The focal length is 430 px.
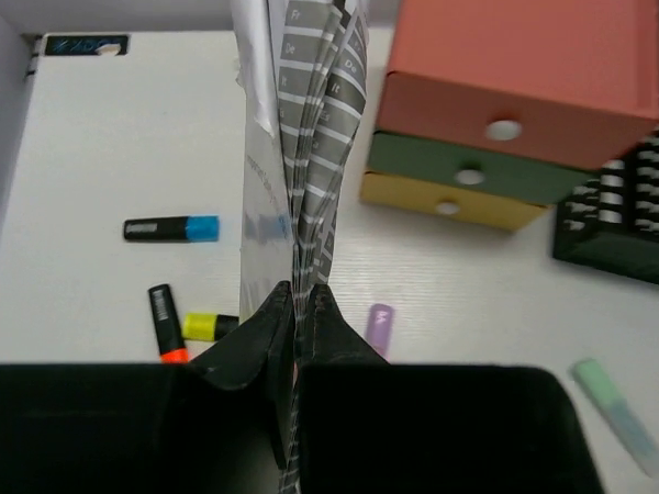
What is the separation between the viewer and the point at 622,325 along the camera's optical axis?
18.27 inches

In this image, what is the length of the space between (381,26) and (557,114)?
36.1 cm

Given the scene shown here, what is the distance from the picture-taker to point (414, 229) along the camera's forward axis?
1.608 ft

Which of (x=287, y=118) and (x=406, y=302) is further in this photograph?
(x=406, y=302)

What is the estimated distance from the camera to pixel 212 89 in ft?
1.779

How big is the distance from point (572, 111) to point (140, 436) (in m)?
0.334

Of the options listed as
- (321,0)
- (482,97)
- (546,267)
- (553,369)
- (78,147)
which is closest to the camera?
(321,0)

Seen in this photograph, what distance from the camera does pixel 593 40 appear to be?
30.4 cm

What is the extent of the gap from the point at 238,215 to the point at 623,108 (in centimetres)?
36.6

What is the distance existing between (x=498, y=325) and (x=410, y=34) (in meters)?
0.308

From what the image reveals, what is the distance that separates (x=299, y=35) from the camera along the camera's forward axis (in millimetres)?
145

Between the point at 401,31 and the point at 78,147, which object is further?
the point at 78,147

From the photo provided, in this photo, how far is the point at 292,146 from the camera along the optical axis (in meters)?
0.149

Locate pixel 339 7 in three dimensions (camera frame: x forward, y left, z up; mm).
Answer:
(133, -3, 75)

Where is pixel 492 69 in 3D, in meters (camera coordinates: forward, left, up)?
(0.293, -0.111, 0.121)

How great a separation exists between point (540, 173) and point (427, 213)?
0.146 m

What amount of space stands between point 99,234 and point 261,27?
1.320 feet

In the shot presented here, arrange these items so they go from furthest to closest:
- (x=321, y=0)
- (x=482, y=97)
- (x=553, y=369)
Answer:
1. (x=553, y=369)
2. (x=482, y=97)
3. (x=321, y=0)

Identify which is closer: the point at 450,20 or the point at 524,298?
the point at 450,20

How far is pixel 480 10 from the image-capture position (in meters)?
0.309

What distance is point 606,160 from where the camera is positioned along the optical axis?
33.4 centimetres

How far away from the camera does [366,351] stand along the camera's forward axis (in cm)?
8.8

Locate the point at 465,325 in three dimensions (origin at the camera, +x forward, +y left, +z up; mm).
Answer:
(459, -144, -83)
